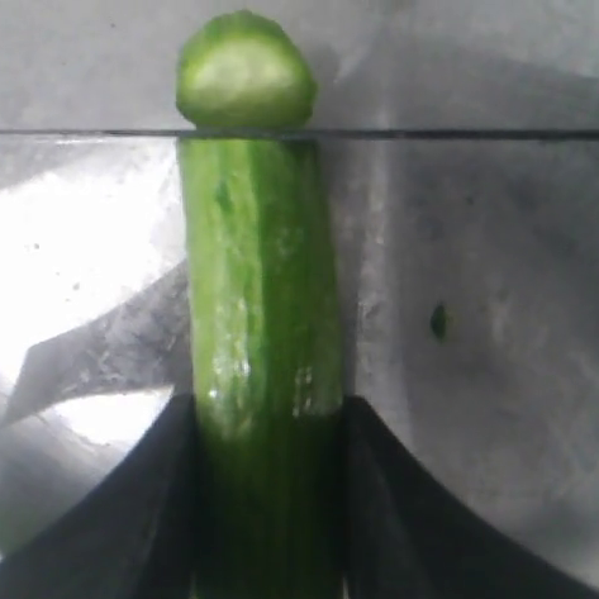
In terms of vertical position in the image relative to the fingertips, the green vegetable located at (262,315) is further up.
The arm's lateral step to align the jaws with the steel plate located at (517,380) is 5.2 cm right.
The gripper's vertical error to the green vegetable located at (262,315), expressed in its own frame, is 3.3 cm up.
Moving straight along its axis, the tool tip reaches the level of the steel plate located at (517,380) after 1.4 cm.
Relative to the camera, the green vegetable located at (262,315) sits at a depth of 9.5 cm.
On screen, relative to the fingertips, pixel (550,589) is lower.
